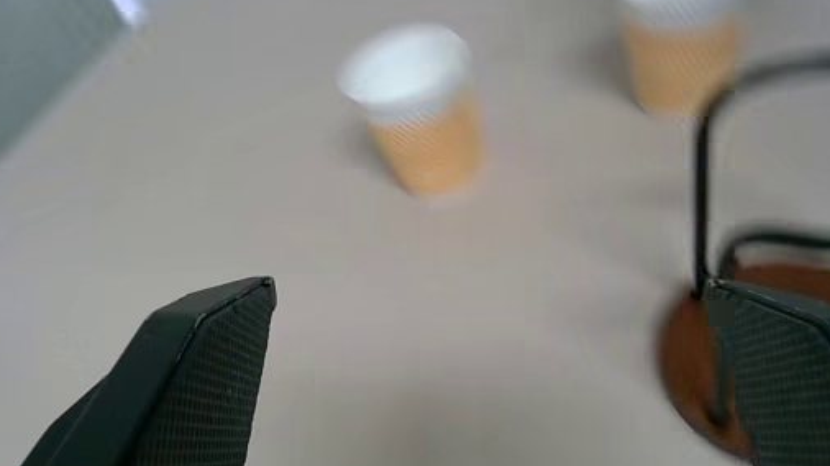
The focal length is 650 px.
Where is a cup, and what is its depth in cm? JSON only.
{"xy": [440, 100], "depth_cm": 36.1}
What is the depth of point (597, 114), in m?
0.422
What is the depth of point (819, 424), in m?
0.074
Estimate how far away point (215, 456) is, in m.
0.077
